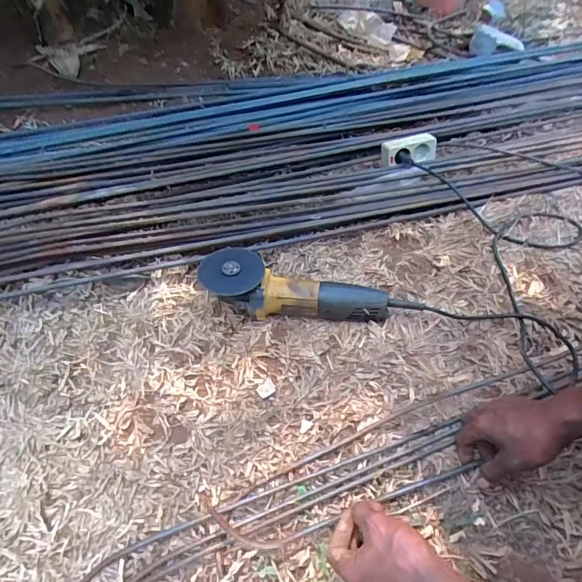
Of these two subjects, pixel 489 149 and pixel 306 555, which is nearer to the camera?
pixel 306 555

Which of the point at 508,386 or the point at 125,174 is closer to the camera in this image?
the point at 508,386

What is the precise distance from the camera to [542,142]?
103.0cm

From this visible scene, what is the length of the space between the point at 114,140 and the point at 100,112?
11.1cm

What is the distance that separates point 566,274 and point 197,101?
88.1cm

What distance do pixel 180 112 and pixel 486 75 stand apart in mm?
849

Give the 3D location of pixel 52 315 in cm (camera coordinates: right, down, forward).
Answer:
(-40.7, 4.2, 75.3)

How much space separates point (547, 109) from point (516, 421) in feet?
3.115

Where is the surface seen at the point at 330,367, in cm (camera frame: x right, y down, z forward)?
(5.9, 11.4, 65.5)

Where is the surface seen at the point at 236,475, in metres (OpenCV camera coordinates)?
(-0.071, 0.241, 0.575)

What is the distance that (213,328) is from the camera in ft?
2.340

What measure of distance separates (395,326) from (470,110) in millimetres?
740

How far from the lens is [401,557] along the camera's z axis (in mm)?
403

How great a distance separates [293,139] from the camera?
102.5cm

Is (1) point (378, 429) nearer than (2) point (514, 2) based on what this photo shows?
Yes

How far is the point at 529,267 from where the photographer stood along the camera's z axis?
2.522 ft

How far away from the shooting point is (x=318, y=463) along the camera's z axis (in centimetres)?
59.4

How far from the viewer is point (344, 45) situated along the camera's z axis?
4.227 feet

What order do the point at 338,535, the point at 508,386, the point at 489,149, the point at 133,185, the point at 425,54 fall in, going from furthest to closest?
the point at 425,54
the point at 489,149
the point at 133,185
the point at 508,386
the point at 338,535

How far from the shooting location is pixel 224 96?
109.3cm

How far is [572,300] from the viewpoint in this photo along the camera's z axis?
0.737 meters

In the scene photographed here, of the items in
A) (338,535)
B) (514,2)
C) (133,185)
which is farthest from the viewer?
(514,2)

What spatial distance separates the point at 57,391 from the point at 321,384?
0.394 m
